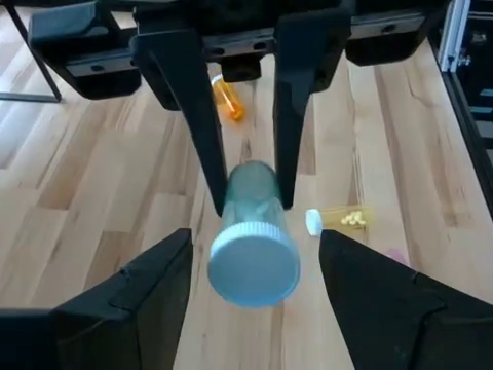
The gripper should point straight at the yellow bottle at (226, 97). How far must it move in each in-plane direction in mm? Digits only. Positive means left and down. [+19, -19]
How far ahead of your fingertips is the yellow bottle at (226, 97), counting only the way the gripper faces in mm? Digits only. 341
